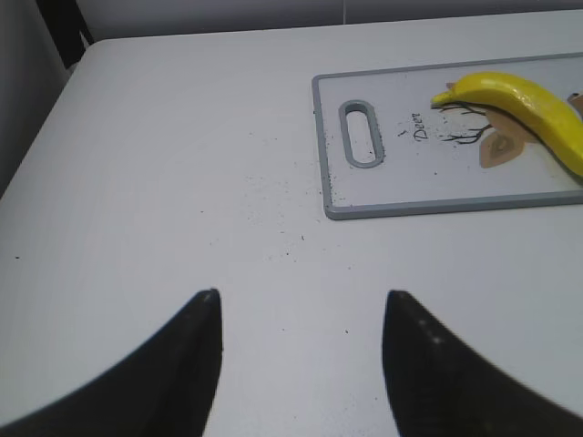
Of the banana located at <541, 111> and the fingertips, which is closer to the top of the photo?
the banana located at <541, 111>
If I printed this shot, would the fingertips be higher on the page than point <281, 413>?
yes
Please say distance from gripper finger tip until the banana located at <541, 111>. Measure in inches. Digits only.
16.8
